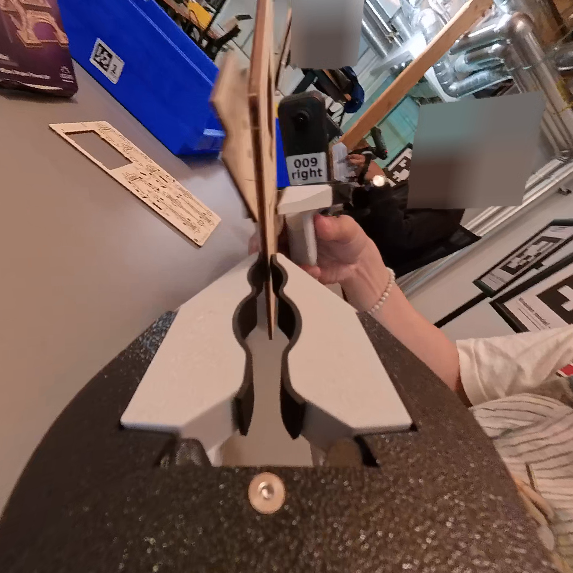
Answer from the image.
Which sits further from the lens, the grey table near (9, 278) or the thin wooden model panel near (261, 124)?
grey table
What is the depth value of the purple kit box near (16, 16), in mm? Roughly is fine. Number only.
235
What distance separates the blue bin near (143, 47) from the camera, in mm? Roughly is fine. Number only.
352
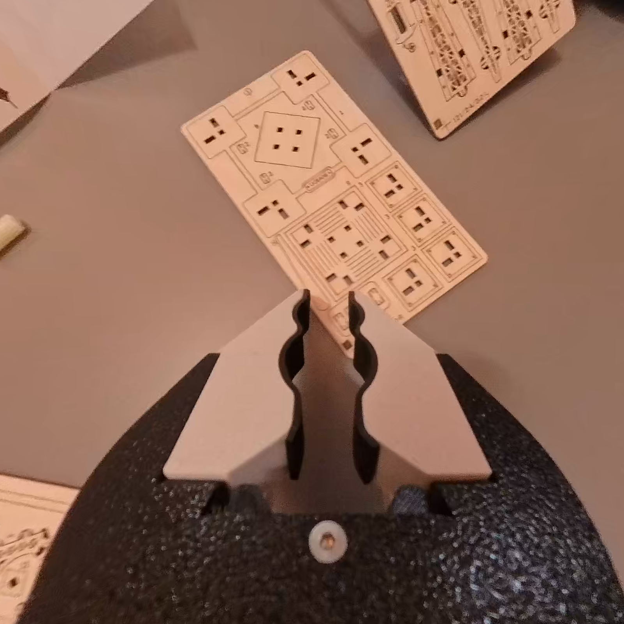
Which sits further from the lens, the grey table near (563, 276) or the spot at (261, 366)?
grey table near (563, 276)
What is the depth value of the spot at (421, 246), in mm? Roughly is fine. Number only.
167
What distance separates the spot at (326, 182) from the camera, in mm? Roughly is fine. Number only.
180
